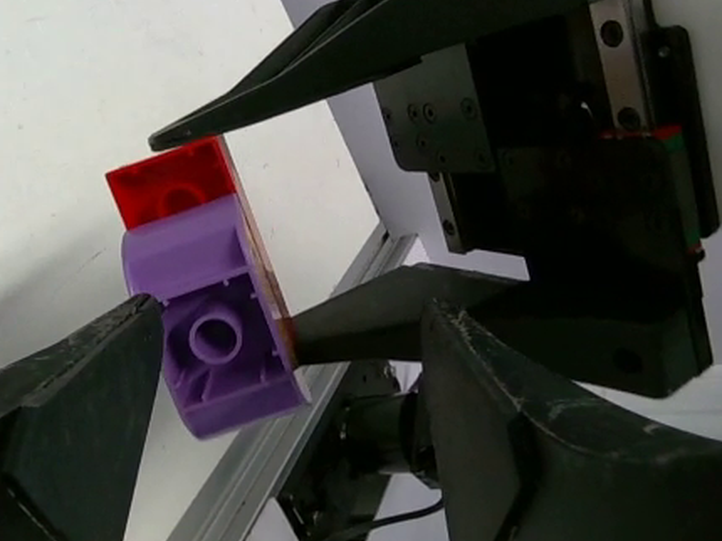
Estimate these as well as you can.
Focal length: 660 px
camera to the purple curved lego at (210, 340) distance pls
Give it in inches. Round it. 7 in
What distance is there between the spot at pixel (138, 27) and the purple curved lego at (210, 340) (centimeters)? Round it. 34 cm
